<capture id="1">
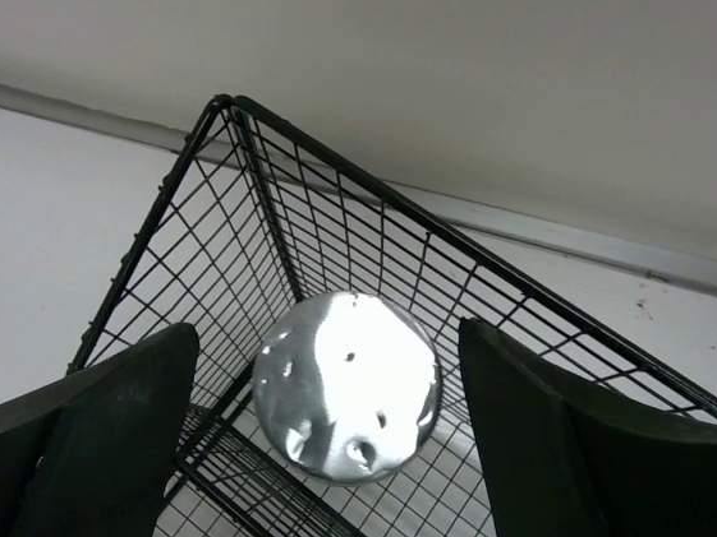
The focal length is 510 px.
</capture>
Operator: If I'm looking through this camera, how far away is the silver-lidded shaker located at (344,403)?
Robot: 14.8 cm
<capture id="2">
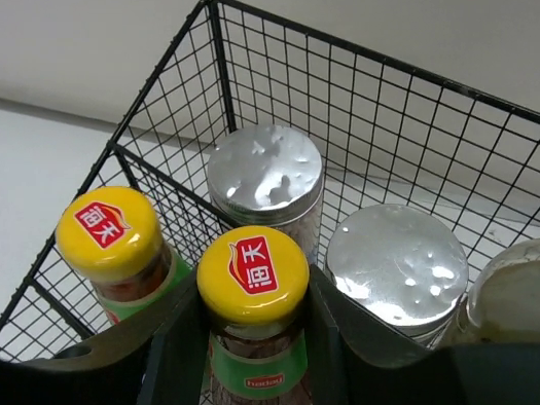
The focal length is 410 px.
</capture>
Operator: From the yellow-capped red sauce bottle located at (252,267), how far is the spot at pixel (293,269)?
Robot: 1.2 cm
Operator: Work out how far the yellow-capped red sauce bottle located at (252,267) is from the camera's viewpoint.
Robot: 11.6 cm
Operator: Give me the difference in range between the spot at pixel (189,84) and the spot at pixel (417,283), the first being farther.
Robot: 28.9 cm
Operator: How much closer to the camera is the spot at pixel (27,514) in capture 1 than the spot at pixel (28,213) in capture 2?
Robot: 36.4 cm
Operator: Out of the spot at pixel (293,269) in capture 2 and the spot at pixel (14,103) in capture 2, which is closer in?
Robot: The spot at pixel (293,269) in capture 2
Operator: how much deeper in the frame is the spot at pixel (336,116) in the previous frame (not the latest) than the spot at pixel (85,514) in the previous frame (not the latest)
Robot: 26.2 cm
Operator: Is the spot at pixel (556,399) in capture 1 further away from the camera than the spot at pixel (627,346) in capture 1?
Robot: No
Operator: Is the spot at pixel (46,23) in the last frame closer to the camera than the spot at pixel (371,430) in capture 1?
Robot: No
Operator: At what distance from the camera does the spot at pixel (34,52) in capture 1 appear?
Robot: 37.6 cm
